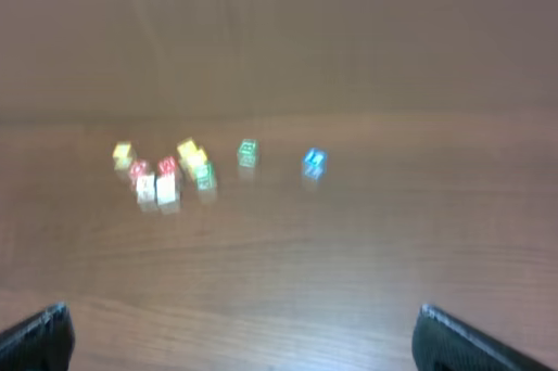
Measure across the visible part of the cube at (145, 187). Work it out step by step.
True span ≈ 6.0 cm
Opposite edges: (144, 175), (147, 211)
Span in pixels = √((147 − 144)² + (211 − 175)²) = 36 px
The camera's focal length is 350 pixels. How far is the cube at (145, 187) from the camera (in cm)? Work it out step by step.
Depth = focal length × true span / span in pixels = 350 × 6.0 / 36 = 58.3 cm
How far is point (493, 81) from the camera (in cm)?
52.8
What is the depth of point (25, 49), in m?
0.65
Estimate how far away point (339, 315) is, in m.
0.43
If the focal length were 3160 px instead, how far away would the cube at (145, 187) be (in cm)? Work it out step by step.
Depth = focal length × true span / span in pixels = 3160 × 6.0 / 36 = 526.7 cm
